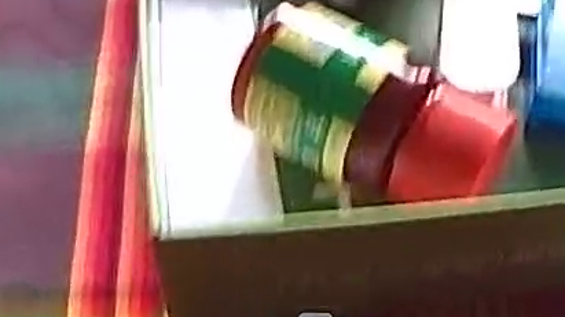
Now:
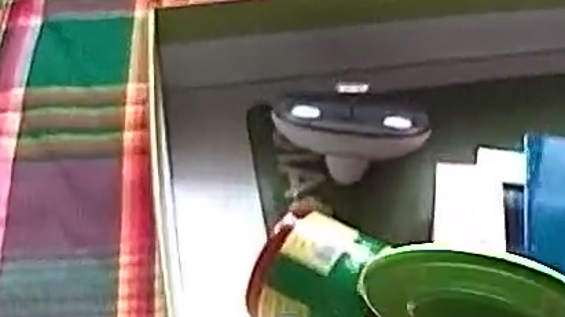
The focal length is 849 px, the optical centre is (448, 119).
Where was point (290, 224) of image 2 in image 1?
[283, 17]
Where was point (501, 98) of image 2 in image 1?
out of view
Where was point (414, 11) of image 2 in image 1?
out of view
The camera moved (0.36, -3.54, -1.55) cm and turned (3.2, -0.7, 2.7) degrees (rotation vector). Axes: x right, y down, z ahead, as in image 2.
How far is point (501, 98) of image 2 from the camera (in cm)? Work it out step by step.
Same point in image 1: out of view, so can't triangulate
Depth ~ 28.2 cm
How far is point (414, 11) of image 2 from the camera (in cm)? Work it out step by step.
Same point in image 1: out of view, so can't triangulate
Depth ~ 27.2 cm
